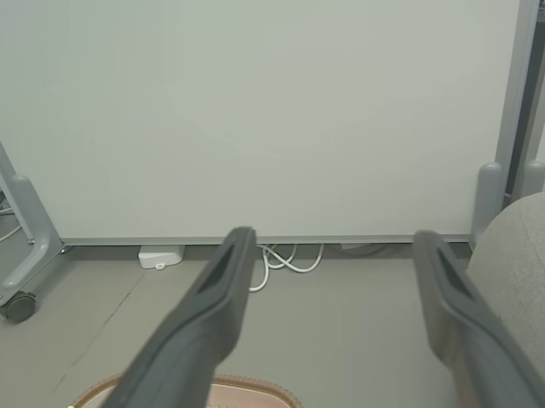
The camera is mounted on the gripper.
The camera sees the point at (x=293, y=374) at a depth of 0.65 metres.
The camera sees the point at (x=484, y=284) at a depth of 0.39 metres.
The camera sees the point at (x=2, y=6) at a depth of 0.73 metres.
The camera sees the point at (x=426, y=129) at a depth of 0.68 metres.
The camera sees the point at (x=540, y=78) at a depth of 0.59 metres.
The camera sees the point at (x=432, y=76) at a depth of 0.63 metres.
